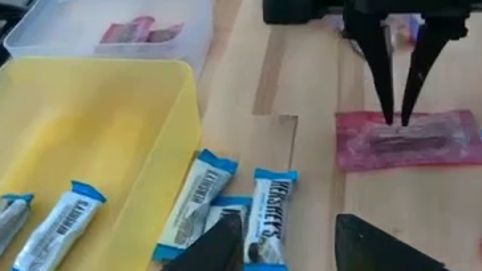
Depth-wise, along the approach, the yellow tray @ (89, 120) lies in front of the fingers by 307 mm.
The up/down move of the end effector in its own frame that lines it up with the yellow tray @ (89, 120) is 53 mm down.
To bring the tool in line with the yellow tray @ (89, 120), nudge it left.
